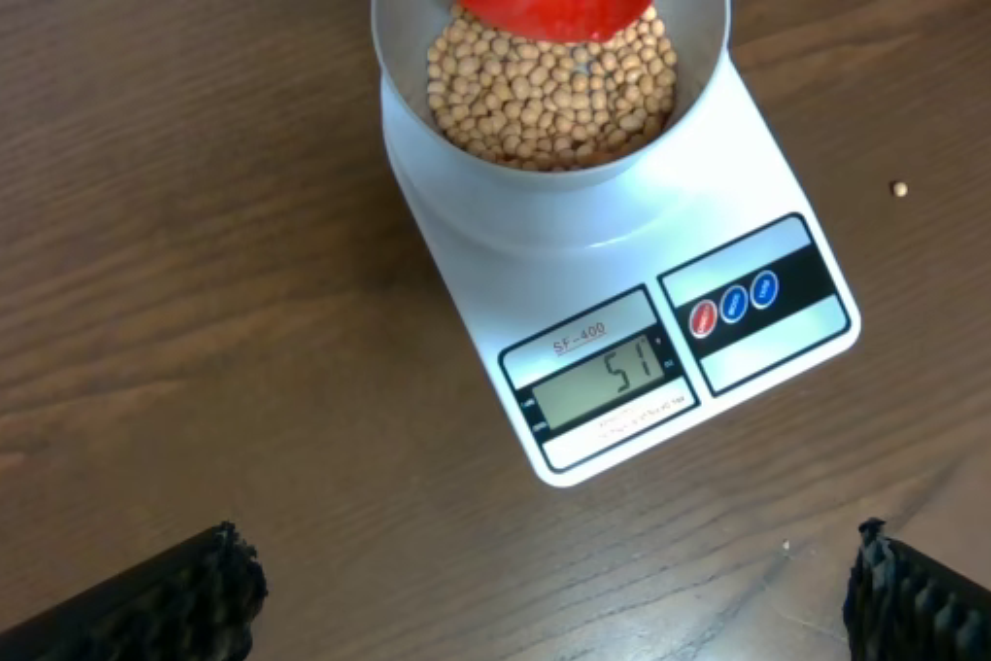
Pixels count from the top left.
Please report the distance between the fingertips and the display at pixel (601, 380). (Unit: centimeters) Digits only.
16.6
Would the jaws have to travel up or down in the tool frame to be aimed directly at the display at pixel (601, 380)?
down
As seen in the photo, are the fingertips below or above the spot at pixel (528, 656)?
above
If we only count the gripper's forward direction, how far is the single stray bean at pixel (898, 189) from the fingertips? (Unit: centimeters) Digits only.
22.1
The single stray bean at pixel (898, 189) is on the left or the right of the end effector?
right
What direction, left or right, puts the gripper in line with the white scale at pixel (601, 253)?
right
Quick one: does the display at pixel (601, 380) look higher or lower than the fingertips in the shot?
higher
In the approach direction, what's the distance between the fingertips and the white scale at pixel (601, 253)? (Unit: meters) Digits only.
0.180
